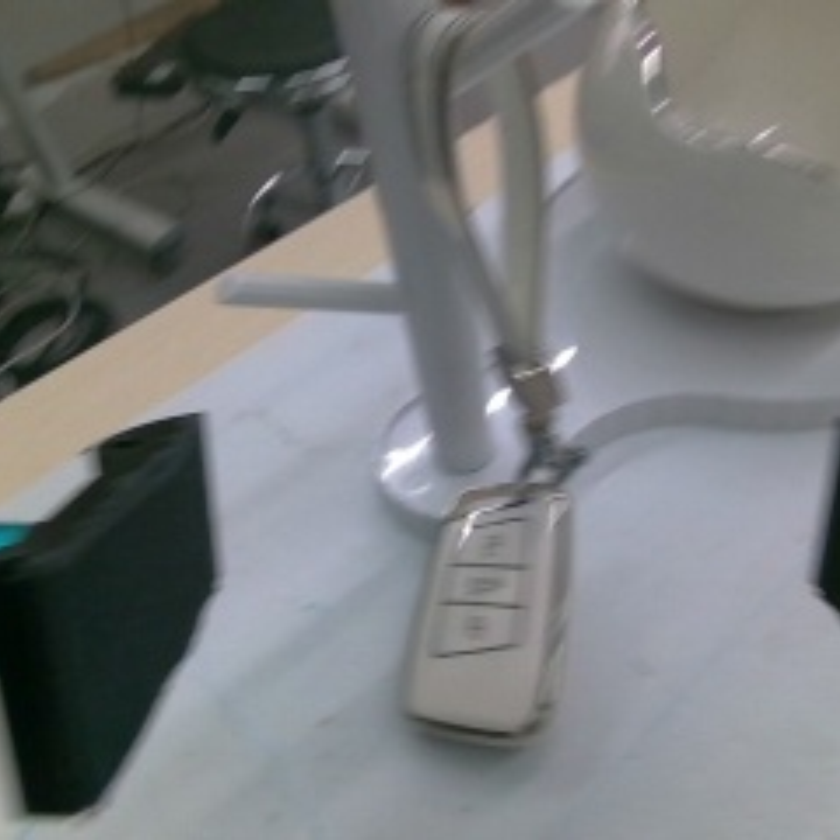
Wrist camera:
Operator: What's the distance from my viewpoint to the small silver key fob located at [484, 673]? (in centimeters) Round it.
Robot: 20 cm
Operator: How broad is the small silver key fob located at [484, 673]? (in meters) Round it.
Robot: 0.04 m
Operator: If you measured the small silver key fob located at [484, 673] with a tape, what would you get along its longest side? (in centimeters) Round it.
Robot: 7 cm
